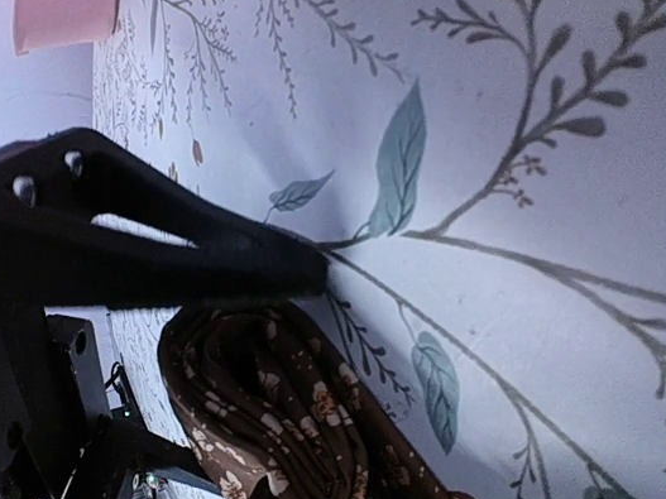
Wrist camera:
Operator: quick check: the surface at (571, 178) or the surface at (173, 484) closer to cam?
Robot: Looks like the surface at (571, 178).
Operator: Give me the depth of the surface at (54, 196). Report lengths in cm.
Robot: It's 8.3 cm away.
Operator: How far do you reckon the surface at (134, 207) is from the surface at (54, 196)? Report lengths in cm.
Robot: That's roughly 2.1 cm.
Operator: Which one is closer to the lens, the surface at (195, 22) or the surface at (156, 278), in this image?
Robot: Looks like the surface at (156, 278).
Operator: Looking at this photo, what's the depth of the surface at (263, 14)? Report lengths in cm.
Robot: About 10.2 cm from the camera.
Operator: How far from the camera would you say the surface at (134, 207) is? Report lengths in cm.
Robot: Estimated at 10.0 cm.
Operator: Estimate how far the surface at (571, 178) lies from the surface at (156, 278) in the physical scene. Report lengths in cm.
Robot: ~6.6 cm
